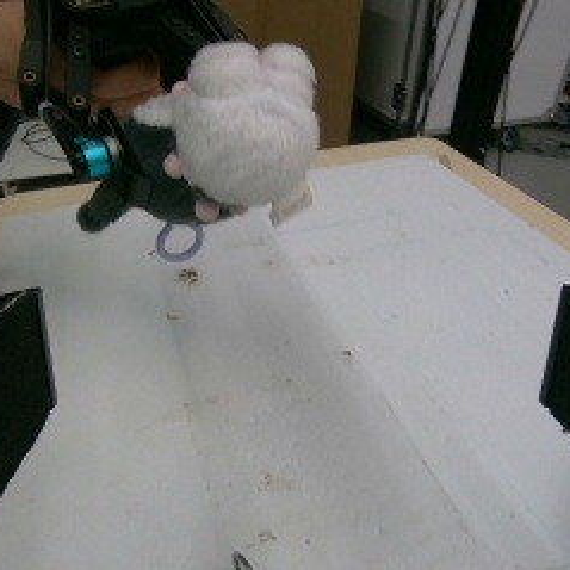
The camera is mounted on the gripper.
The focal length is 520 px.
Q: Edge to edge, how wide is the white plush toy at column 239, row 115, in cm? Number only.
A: 6.1
